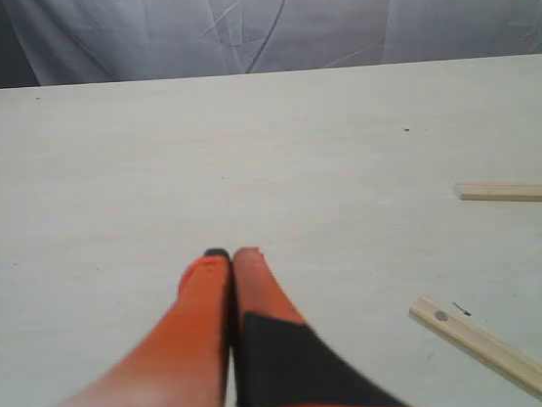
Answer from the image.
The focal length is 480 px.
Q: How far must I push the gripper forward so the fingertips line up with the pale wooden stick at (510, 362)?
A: The pale wooden stick at (510, 362) is 132 mm ahead.
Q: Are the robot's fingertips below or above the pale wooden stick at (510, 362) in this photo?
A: In the photo, the robot's fingertips are above the pale wooden stick at (510, 362).
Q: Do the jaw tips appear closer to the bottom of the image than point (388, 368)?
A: No.
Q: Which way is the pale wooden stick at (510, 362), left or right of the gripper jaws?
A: Looks like right.
